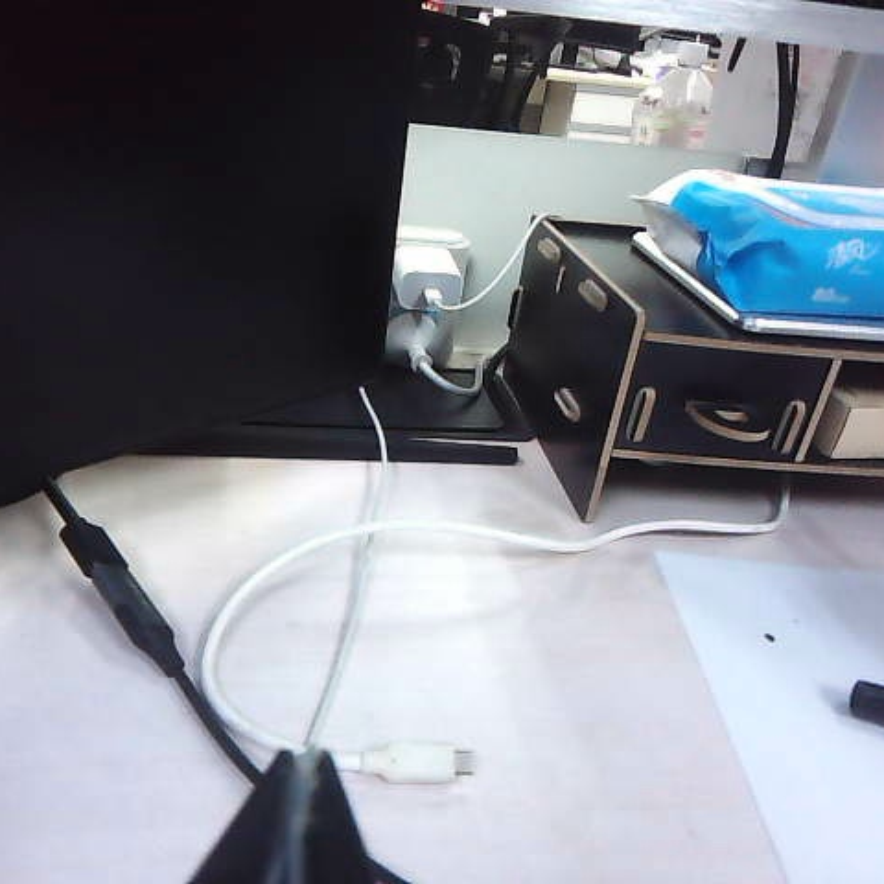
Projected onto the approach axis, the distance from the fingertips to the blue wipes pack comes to 330 millimetres.
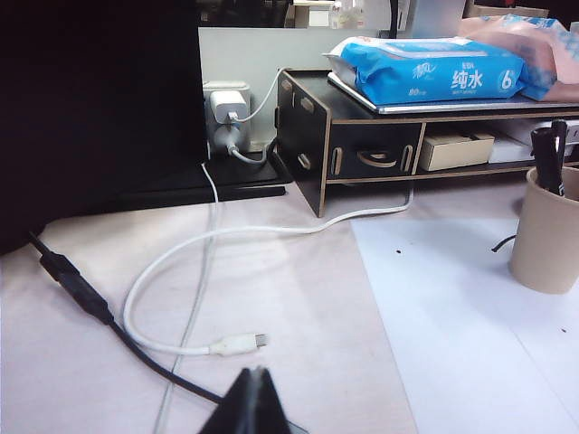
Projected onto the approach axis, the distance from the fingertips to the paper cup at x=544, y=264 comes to 223 millimetres.
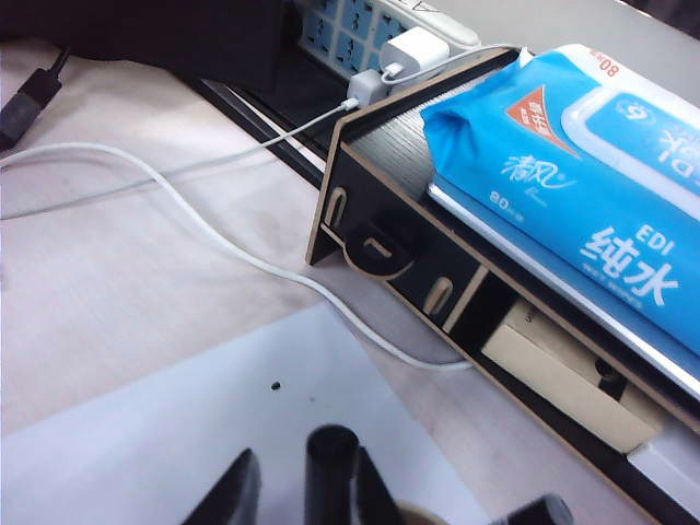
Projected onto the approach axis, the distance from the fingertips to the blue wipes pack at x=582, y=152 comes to 147 millimetres.
